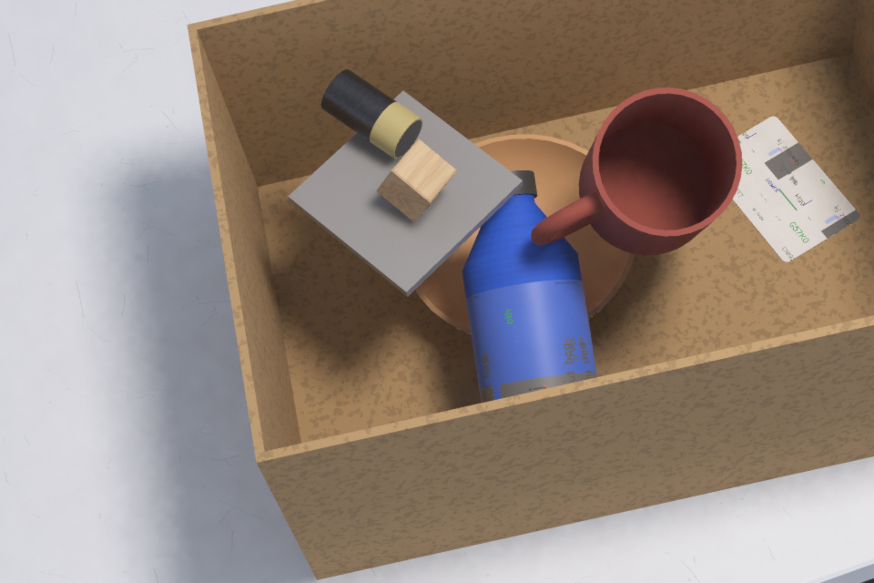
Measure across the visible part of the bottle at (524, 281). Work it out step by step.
Real size ≈ 6.2 cm
Edges: (465, 291), (580, 273)
Size in pixels = √((580 − 465)² + (291 − 273)²) = 116 px
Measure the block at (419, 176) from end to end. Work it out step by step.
Real size ≈ 3.4 cm
Edges: (395, 205), (437, 155)
Size in pixels = √((437 − 395)² + (205 − 155)²) = 65 px
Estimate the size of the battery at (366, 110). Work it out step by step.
Real size ≈ 5.4 cm
Edges: (329, 85), (413, 142)
Size in pixels = √((413 − 329)² + (142 − 85)²) = 102 px
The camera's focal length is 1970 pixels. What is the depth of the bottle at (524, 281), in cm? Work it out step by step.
Depth = focal length × real size ÷ size in pixels = 1970 × 6.2 ÷ 116 = 105.3 cm
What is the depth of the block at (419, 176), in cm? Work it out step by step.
Depth = focal length × real size ÷ size in pixels = 1970 × 3.4 ÷ 65 = 103.0 cm
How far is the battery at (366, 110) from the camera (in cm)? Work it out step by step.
Depth = focal length × real size ÷ size in pixels = 1970 × 5.4 ÷ 102 = 104.3 cm
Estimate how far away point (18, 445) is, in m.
1.15
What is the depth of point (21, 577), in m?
1.11
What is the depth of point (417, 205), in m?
1.03
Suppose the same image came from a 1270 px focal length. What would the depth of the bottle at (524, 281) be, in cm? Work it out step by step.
Depth = focal length × real size ÷ size in pixels = 1270 × 6.2 ÷ 116 = 67.9 cm
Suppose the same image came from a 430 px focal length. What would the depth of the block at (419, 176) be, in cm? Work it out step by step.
Depth = focal length × real size ÷ size in pixels = 430 × 3.4 ÷ 65 = 22.5 cm
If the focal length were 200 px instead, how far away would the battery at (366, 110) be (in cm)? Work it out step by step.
Depth = focal length × real size ÷ size in pixels = 200 × 5.4 ÷ 102 = 10.6 cm
